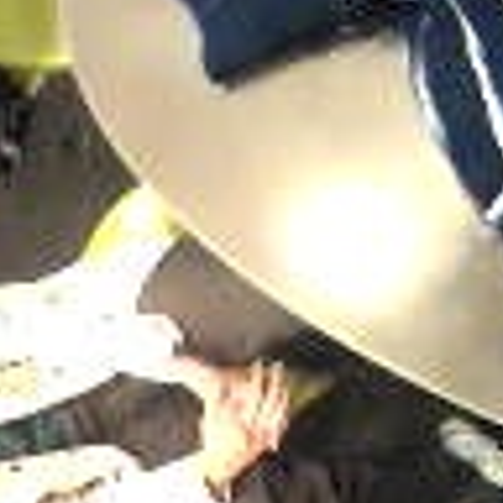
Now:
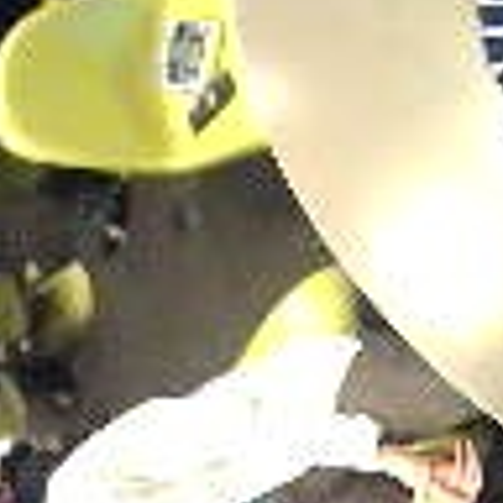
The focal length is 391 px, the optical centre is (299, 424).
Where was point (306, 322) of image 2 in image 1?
[141, 226]
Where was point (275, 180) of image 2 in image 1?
hidden
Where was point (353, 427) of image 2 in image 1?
[150, 327]
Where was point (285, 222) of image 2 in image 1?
hidden
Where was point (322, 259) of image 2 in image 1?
hidden
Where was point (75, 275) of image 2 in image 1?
out of view
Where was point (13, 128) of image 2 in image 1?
out of view
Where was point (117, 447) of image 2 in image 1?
out of view
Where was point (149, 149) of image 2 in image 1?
[31, 46]
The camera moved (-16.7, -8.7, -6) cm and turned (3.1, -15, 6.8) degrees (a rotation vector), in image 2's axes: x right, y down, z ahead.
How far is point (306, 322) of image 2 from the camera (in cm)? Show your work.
In image 1: (141, 226)
Lens distortion: too large to triangulate
Depth by eye ~ 74.8 cm
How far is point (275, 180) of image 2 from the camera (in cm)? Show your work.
In image 1: hidden, so can't triangulate
Depth by eye ~ 120.5 cm
